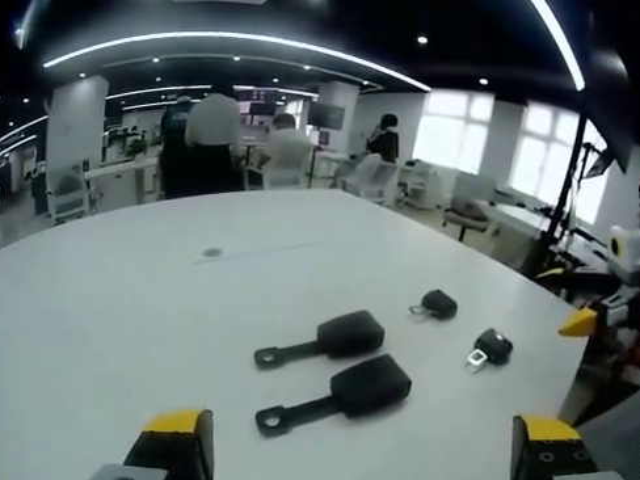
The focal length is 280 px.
Which one is farther, camera-wise: point (249,231) or point (205,87)?
Point (205,87).
I'm trying to figure out if point (165,273) or point (295,346) is closer to the camera. Which?
Point (295,346).
Between point (177,327) and point (390,57), what's closest to the camera?
Point (177,327).
What's the depth of point (291,180) in this frame in cm?
306.2 centimeters.
